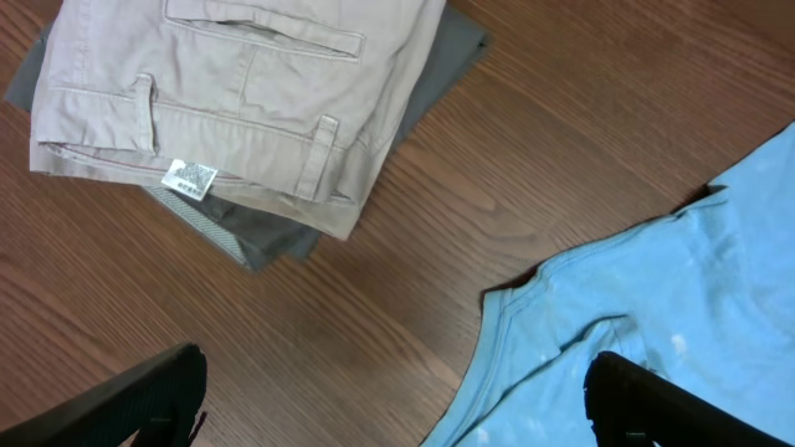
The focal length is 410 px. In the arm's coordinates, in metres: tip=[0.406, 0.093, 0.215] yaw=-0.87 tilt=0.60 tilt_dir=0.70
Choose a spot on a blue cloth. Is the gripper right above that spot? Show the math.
Blue cloth: at (668, 293)
Going straight down, the gripper lands at: (398, 309)
Offset right in the image ≈ 0.208 m
Offset up in the image ≈ 0.014 m
Image right, in the arm's axes = (cos(yaw), sin(yaw)) = (cos(-0.87), sin(-0.87)) = (0.645, -0.764)
Image up, in the arm's axes = (-sin(yaw), cos(yaw)) = (0.764, 0.645)
Move = offset right × image right + offset up × image up = 0.208 × (0.645, -0.764) + 0.014 × (0.764, 0.645) = (0.145, -0.150) m
New position = tip + move = (0.406, 0.093) + (0.145, -0.150) = (0.551, -0.057) m
Length of the move = √(0.145² + (-0.150)²) = 0.209 m
Lined up (within 0.02 m)? 0.209 ≥ 0.02, so no
